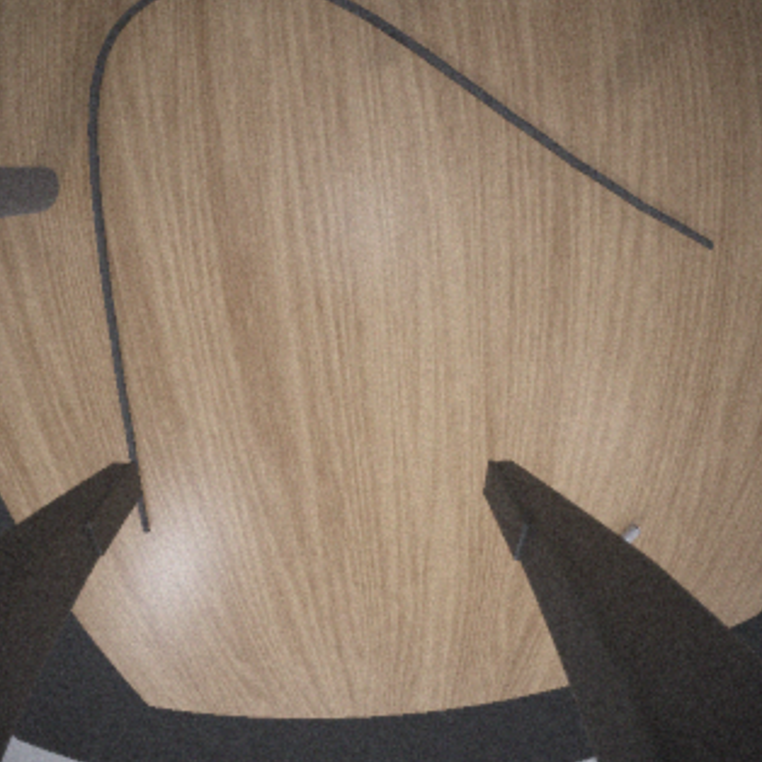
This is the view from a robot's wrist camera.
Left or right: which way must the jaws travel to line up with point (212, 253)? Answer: left
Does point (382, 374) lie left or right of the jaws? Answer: right
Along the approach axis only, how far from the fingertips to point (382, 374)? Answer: about 4.2 inches
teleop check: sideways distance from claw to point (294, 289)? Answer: left: 0.5 inches
